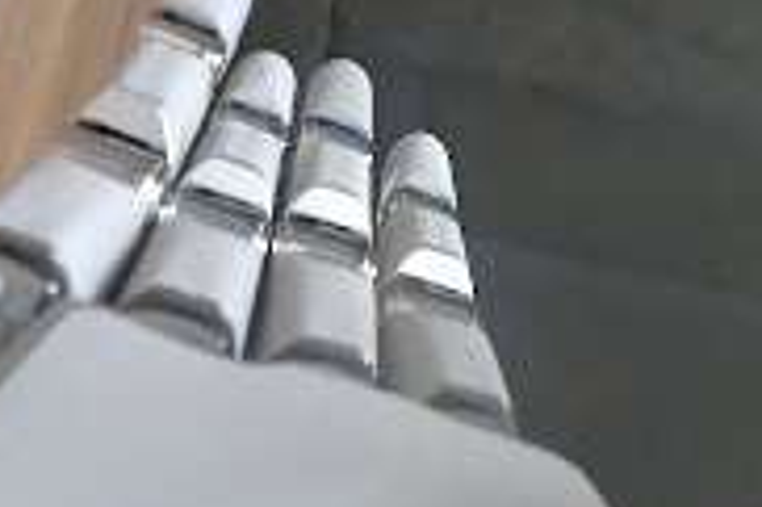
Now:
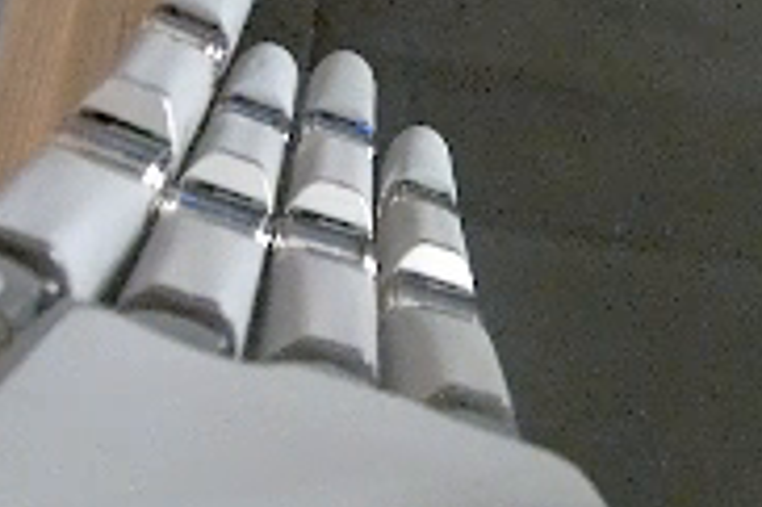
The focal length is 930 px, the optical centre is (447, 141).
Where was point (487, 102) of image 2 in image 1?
[501, 115]
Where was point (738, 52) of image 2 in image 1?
out of view
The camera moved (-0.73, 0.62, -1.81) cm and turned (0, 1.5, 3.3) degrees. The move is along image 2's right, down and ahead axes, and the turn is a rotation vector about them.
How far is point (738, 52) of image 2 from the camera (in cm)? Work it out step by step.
Same point in image 1: out of view, so can't triangulate
Estimated depth ≈ 62.0 cm
